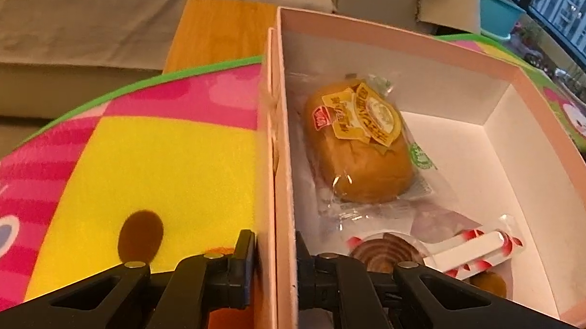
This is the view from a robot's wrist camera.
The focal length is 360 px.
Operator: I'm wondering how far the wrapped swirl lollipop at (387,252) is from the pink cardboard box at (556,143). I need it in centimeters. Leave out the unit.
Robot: 14.7
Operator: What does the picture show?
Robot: A black gripper is at the edge of an open pink box holding a packaged bread roll and a swirl lollipop, on a colourful surface.
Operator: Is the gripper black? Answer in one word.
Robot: Yes
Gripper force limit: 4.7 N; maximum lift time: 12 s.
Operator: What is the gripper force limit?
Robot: 4.7 N
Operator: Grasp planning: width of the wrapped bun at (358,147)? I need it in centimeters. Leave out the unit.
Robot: 5.3
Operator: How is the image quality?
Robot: The picture is fairly clear, though a little soft, with warm indoor lighting.
